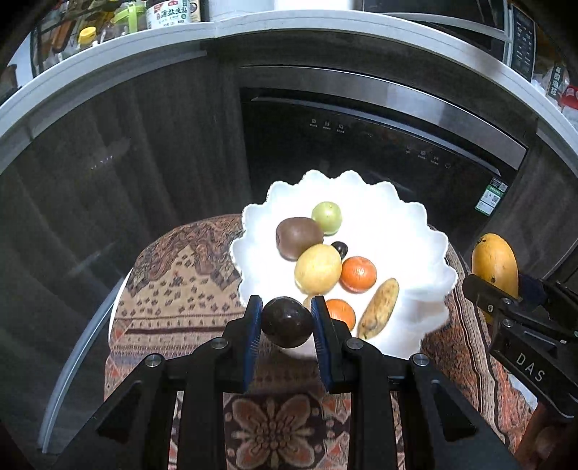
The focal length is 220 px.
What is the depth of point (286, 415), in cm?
19.1
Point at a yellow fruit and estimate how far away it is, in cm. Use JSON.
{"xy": [318, 268], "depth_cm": 24.5}
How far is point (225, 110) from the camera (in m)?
0.438
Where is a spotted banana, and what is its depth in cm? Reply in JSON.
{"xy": [378, 307], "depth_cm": 23.6}
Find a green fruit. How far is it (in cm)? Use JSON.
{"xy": [327, 216], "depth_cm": 31.0}
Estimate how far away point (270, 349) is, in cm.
24.1
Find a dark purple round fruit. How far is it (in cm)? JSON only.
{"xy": [287, 321], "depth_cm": 10.4}
